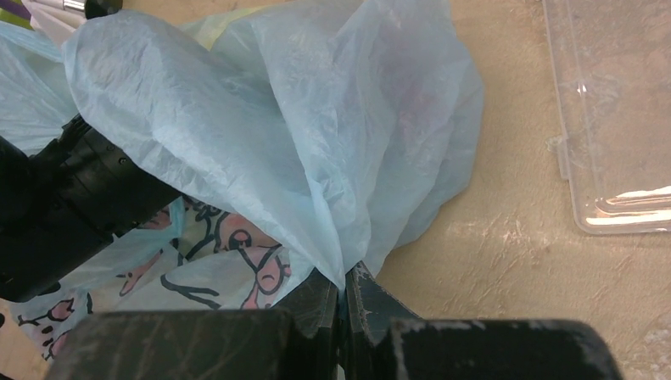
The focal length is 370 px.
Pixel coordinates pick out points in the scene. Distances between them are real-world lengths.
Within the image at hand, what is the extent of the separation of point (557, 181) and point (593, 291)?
0.063 metres

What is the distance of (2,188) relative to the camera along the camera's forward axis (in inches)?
6.41

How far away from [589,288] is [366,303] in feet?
0.565

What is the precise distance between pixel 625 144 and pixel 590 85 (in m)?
0.040

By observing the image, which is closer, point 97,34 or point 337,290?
point 337,290

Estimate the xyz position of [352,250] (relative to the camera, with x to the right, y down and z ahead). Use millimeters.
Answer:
(6, 20, 120)

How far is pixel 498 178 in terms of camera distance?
0.224 meters

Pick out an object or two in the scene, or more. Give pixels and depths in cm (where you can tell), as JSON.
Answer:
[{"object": "clear parts box", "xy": [627, 107]}, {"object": "plastic bag", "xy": [321, 125], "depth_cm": 13.4}]

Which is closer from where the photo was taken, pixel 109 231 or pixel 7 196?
pixel 7 196

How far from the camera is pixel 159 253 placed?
0.929ft

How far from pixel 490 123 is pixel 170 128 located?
188 millimetres

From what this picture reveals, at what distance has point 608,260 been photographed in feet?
0.635

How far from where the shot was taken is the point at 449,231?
9.04 inches

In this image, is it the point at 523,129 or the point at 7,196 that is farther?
the point at 523,129

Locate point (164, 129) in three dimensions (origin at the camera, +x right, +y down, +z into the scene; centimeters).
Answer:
(-5.9, -2.1, 12.8)

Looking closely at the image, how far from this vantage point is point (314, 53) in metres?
0.145

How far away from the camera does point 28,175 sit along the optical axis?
0.572 ft

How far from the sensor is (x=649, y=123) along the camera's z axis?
0.198 metres
